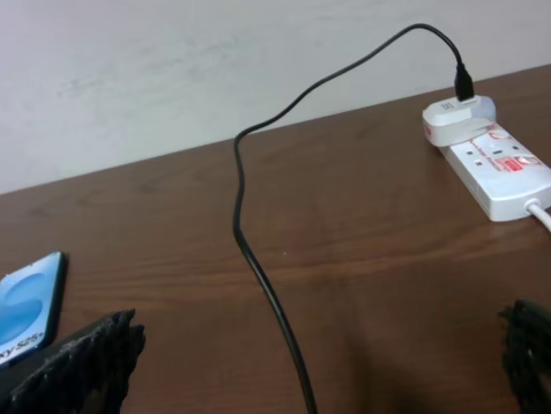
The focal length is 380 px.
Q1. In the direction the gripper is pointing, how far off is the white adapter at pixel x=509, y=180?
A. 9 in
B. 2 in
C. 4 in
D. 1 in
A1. A. 9 in

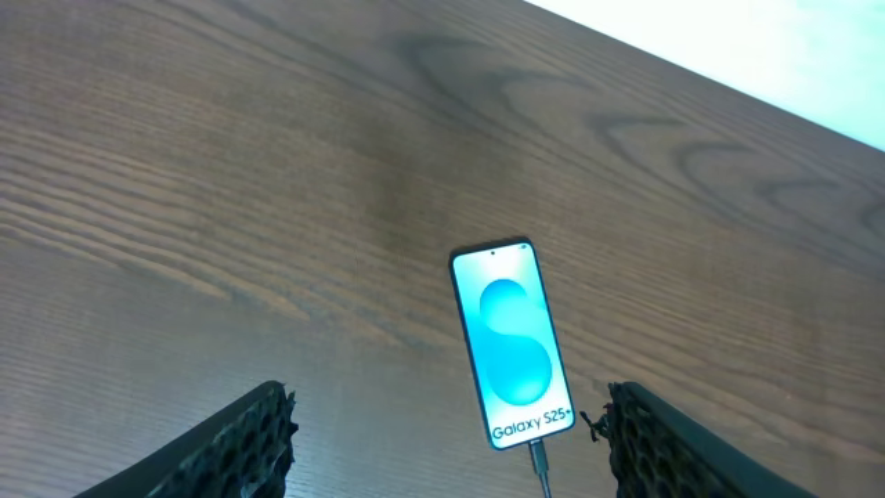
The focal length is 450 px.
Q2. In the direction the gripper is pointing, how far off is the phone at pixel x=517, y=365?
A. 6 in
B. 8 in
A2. B. 8 in

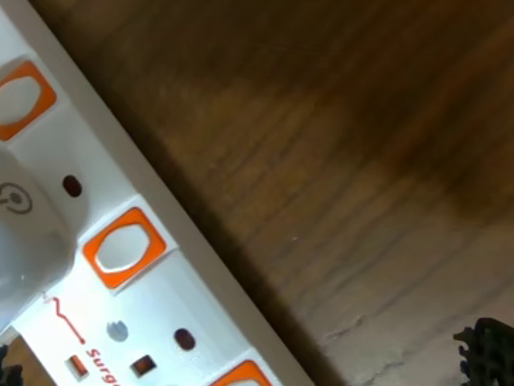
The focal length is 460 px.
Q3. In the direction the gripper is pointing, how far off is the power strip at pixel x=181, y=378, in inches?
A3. 1 in.

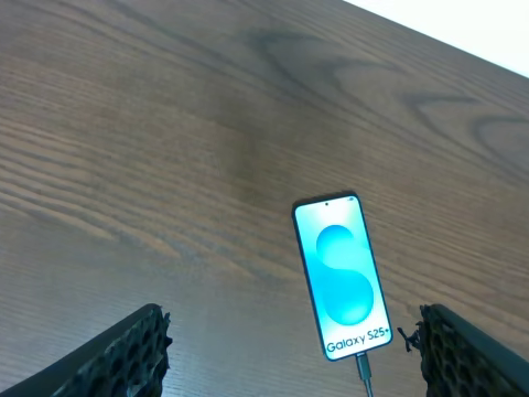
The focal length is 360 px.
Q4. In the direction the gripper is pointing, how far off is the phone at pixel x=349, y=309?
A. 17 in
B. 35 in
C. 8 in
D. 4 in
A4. C. 8 in

